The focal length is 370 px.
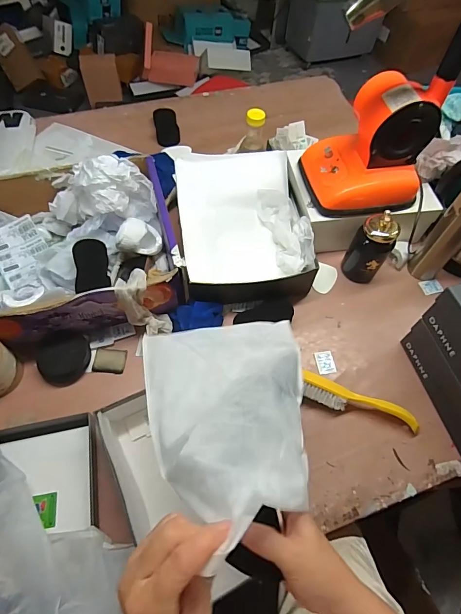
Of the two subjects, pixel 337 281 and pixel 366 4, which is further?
pixel 337 281

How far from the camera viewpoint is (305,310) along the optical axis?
772mm

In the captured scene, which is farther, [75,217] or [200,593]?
[75,217]

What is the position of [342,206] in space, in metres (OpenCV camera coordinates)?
(0.228, -0.205, 0.752)

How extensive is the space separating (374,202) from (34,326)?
70.6 centimetres

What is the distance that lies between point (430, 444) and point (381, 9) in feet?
2.223

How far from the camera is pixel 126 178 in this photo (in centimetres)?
69.5

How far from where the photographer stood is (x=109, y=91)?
206.2 cm

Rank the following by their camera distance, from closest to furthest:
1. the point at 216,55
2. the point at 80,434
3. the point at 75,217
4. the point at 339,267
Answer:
the point at 80,434
the point at 75,217
the point at 339,267
the point at 216,55

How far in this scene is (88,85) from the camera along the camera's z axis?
204.8cm

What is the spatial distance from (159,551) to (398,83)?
79.0 centimetres

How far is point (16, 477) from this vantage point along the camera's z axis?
1.830 feet

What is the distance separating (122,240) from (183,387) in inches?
15.48

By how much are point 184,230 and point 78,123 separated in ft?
1.907

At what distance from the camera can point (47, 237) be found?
31.24 inches

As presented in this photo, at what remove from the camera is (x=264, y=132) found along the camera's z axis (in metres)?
1.123

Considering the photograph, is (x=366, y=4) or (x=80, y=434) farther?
(x=80, y=434)

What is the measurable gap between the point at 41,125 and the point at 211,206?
0.641 m

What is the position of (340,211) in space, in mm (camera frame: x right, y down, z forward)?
(226, -197, 757)

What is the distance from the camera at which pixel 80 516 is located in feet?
1.819

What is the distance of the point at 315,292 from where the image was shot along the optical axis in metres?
0.792

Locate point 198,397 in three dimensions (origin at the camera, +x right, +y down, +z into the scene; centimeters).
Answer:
(-3.8, 10.6, 42.9)

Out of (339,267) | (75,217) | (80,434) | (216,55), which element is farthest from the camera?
(216,55)
